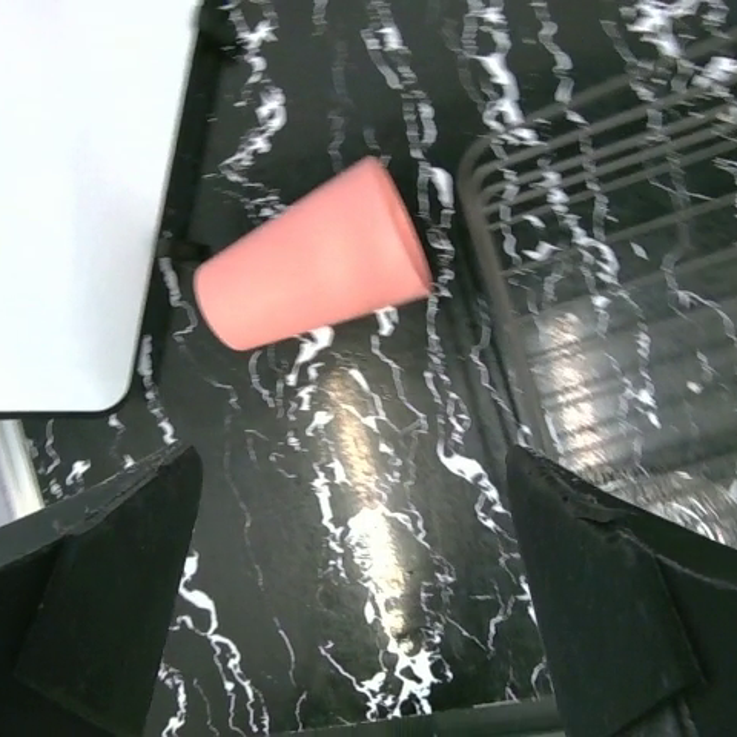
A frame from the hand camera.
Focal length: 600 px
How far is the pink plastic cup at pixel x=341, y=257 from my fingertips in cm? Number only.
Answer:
20.0
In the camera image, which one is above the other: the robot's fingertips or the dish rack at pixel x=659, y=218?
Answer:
the dish rack at pixel x=659, y=218
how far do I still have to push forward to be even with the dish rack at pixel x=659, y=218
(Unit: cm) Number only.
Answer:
24.1
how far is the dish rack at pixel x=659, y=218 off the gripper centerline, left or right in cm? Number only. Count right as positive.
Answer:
+18.9
